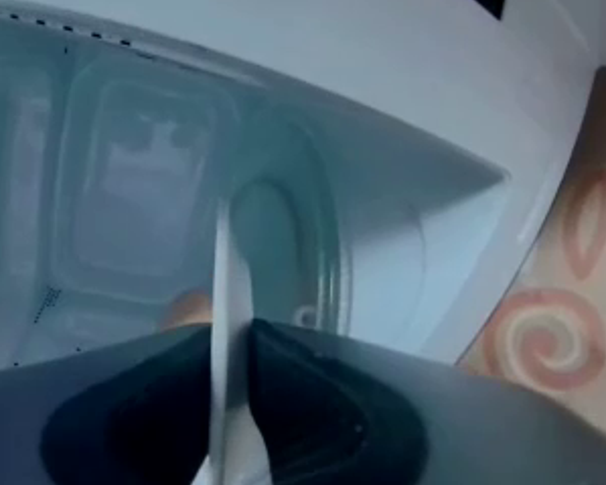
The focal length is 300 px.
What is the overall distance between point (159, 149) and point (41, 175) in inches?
4.60

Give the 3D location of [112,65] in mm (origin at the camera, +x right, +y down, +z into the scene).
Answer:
(-172, -158, 213)

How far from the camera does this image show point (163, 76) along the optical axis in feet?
0.778

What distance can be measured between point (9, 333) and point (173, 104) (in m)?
0.266

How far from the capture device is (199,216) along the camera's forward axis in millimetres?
317

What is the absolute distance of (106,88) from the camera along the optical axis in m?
0.222

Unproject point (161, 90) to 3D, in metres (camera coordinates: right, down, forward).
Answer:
(-0.133, -0.142, 0.244)

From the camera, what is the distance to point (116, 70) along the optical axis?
0.217m

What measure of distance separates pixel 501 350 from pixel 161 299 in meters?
0.336

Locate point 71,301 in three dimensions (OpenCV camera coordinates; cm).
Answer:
(-25.2, 7.8, 28.6)

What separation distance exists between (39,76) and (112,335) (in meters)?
0.267

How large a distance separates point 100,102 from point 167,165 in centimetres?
9.2

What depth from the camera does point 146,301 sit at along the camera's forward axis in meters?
0.336

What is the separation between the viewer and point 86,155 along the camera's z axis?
0.241 m

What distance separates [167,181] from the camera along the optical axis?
28.8cm

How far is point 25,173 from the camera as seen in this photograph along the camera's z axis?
0.606 feet

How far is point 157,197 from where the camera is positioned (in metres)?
0.292
